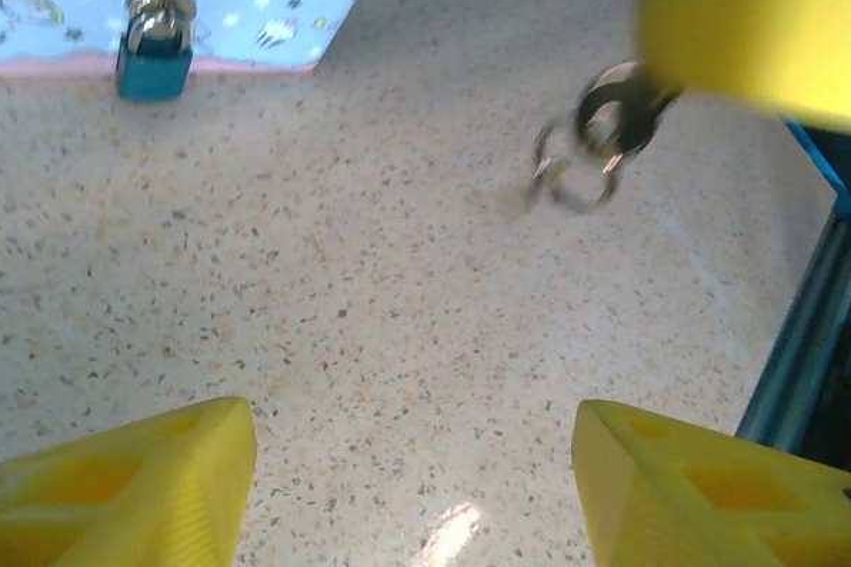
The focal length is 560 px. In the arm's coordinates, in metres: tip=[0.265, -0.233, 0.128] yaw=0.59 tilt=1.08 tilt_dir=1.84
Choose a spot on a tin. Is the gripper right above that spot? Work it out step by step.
Tin: at (34, 10)
Where the gripper would land: (230, 479)
Error right in the image ≈ -0.095 m
Error up in the image ≈ 0.128 m
Image right, in the arm's axes = (cos(yaw), sin(yaw)) = (cos(0.59), sin(0.59)) = (0.831, 0.556)
Image up, in the arm's axes = (-sin(yaw), cos(yaw)) = (-0.556, 0.831)
Move = error right × image right + error up × image up = -0.095 × (0.831, 0.556) + 0.128 × (-0.556, 0.831) = (-0.150, 0.054) m
New position = tip + move = (0.265, -0.233) + (-0.150, 0.054) = (0.115, -0.179) m
Distance to move = √((-0.150)² + 0.054²) = 0.159 m
Lined up (within 0.02 m)? 0.159 ≥ 0.02, so no
